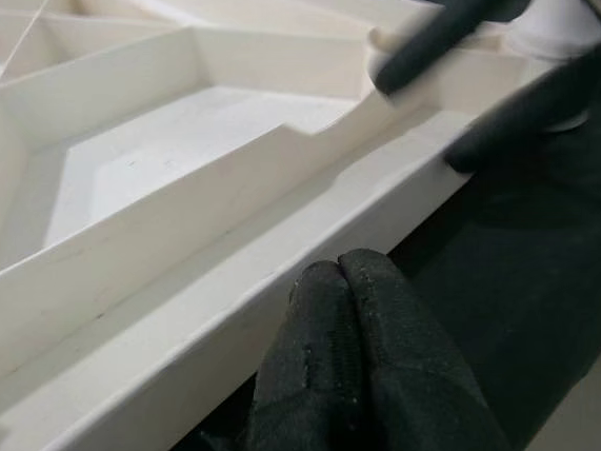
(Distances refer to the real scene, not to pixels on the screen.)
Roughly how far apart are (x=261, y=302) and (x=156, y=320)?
0.128ft

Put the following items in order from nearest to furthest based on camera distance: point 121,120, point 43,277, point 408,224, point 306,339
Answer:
1. point 306,339
2. point 43,277
3. point 408,224
4. point 121,120

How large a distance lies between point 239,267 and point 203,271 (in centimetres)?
1.2

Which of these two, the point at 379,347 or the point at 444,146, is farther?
the point at 444,146

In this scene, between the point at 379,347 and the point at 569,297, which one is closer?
the point at 379,347

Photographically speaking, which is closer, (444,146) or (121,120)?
(444,146)

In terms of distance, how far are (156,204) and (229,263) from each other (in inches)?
1.22

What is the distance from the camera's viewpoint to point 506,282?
0.566 ft

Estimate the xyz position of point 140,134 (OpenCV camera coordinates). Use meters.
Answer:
(-0.085, -0.048, 0.228)

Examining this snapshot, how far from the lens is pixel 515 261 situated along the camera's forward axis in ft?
0.589

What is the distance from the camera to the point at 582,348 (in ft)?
0.516

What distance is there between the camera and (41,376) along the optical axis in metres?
0.124

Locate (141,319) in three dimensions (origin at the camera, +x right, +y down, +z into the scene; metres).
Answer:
(-0.049, 0.029, 0.133)

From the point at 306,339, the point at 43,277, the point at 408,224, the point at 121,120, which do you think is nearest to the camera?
the point at 306,339

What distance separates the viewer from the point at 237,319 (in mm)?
109

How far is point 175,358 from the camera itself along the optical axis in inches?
3.93

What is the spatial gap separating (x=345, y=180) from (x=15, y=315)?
122mm

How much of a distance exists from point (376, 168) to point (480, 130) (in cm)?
4.4

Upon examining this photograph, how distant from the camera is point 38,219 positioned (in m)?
0.181

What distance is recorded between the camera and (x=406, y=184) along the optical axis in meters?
0.154

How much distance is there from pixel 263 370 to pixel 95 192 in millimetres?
159

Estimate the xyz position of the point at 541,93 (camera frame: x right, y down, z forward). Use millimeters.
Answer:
(84, -46, 146)

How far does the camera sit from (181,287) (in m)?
0.140
